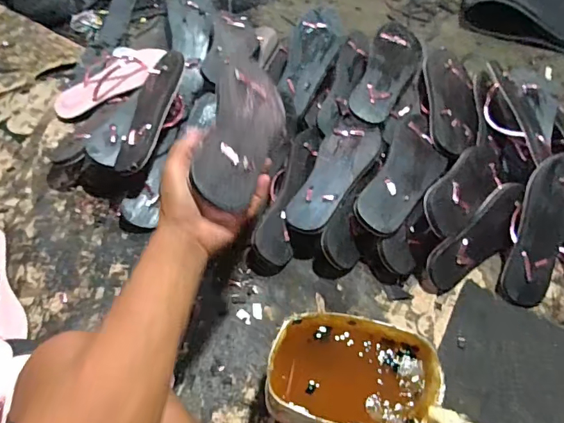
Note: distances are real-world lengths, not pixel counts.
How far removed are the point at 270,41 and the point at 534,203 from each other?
56.0 centimetres

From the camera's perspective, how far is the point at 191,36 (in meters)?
0.86

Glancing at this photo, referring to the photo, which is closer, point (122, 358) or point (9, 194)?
point (122, 358)

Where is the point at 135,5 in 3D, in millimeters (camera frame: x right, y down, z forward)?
(-337, -474, 1014)

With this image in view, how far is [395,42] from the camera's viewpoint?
0.81 meters

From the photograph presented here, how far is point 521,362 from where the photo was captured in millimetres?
621

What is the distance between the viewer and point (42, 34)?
2.936 ft

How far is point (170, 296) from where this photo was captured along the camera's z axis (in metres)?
0.39

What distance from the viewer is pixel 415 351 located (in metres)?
0.55

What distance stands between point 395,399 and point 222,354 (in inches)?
9.33

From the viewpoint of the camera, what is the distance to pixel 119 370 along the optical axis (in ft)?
1.07

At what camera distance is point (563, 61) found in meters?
1.01

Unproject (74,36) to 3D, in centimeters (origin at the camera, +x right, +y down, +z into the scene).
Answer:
(-43.8, -36.8, 93.0)

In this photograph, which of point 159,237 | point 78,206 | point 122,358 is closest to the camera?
point 122,358

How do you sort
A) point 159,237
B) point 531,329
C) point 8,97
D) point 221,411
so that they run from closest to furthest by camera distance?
point 159,237 < point 221,411 < point 531,329 < point 8,97

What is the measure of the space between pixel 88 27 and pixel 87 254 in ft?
1.85

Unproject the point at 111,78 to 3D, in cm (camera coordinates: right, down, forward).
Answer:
(-31.3, -24.4, 81.2)

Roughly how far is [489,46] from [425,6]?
0.642 feet

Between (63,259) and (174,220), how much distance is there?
0.34 meters

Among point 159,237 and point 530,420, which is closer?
point 159,237

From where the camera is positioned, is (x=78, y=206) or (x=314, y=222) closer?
(x=314, y=222)

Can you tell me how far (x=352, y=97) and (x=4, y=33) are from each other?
2.359 ft

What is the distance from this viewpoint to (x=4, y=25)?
903mm
